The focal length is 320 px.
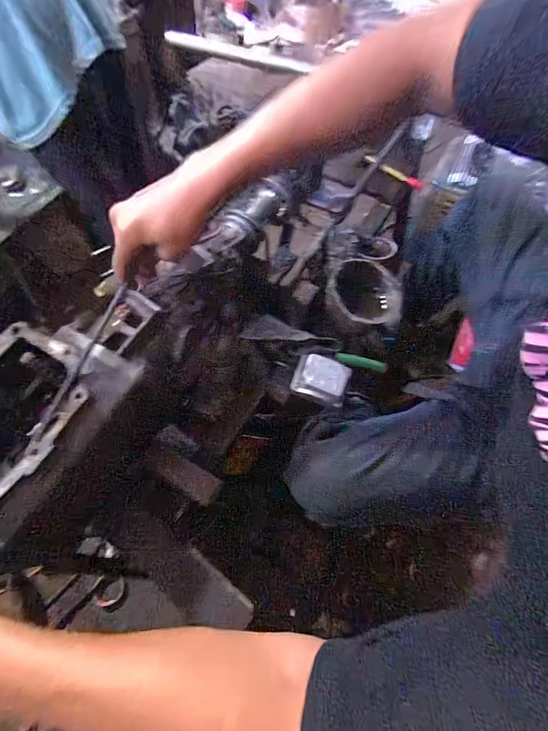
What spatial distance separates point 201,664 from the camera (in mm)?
243

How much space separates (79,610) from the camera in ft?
1.501

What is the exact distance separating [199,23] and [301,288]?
8.409ft

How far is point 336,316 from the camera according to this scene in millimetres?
547

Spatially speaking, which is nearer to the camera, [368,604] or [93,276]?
[368,604]

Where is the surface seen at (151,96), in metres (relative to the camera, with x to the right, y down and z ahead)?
(-0.508, -1.117, 1.337)

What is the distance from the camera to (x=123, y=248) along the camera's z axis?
31.9 cm

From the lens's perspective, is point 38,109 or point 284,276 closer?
point 284,276

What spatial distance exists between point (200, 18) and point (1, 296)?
85.05 inches

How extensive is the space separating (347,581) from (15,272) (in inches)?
55.57

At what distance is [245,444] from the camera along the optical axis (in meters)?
0.542

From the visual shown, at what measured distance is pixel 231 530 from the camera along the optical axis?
0.485 meters

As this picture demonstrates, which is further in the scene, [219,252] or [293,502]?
[293,502]

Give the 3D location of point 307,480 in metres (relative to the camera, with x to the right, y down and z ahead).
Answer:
(0.057, 0.197, 0.552)

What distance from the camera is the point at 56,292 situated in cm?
128.6

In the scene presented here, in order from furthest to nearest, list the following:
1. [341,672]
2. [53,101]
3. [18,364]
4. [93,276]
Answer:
[93,276]
[53,101]
[341,672]
[18,364]

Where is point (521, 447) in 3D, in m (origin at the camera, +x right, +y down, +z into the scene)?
(0.402, 0.134, 0.523)

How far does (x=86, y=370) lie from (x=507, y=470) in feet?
2.093

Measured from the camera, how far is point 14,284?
1.177m

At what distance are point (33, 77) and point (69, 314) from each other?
3.048 ft

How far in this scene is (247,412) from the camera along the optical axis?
0.551m

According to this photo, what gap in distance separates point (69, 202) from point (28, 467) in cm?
116.5

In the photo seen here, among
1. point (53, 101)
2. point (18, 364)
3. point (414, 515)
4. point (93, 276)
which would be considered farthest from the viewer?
point (93, 276)
